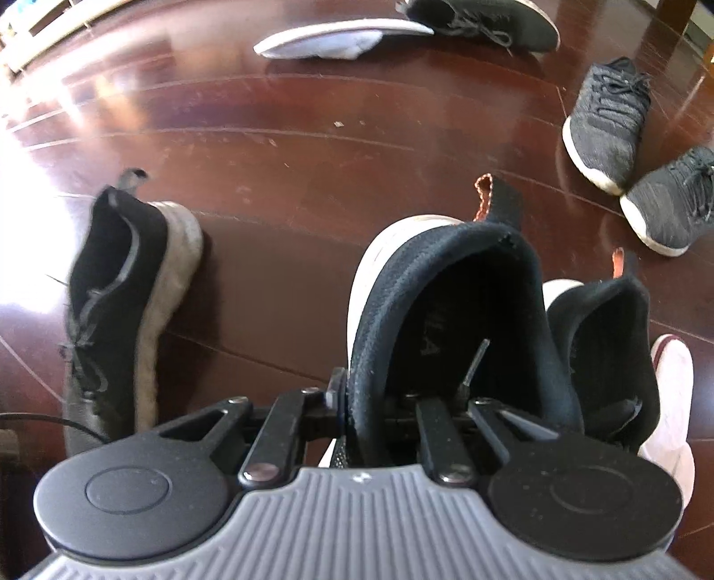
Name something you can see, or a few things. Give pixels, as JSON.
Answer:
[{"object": "black sock-style shoe", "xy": [446, 312]}, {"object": "pale pink-edged shoe", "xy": [669, 393]}]

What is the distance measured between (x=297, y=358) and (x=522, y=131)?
1.151 ft

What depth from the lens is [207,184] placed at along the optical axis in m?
0.311

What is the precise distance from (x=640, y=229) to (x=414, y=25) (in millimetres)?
426

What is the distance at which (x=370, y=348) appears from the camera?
0.095 m

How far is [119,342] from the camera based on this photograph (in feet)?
0.628

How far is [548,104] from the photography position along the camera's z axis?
13.58 inches

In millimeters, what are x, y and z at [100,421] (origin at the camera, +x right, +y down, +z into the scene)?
(-197, 94, 178)

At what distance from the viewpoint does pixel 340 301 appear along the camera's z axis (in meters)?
0.261

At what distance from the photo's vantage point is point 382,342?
9.5 centimetres

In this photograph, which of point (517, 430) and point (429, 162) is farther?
point (429, 162)

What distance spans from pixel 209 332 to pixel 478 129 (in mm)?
348

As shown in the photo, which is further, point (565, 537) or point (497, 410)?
point (497, 410)

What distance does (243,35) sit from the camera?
439 mm

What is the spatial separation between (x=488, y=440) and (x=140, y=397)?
10.21 inches

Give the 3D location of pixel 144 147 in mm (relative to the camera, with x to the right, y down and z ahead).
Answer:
(-296, -205, 345)

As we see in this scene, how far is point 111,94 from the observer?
0.424 m

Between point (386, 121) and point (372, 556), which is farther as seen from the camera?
point (386, 121)
